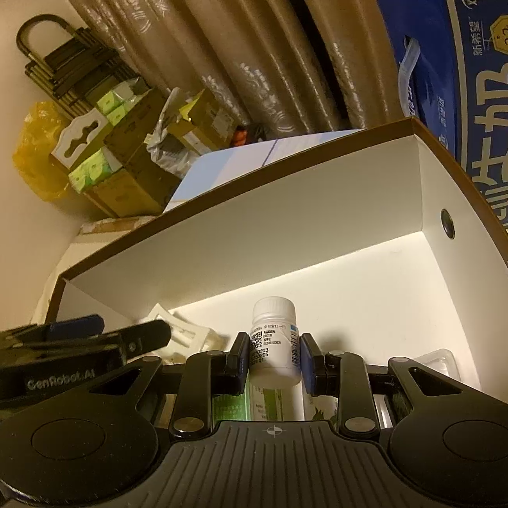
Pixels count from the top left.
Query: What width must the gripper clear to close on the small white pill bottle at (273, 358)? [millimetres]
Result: I'd estimate 21mm.
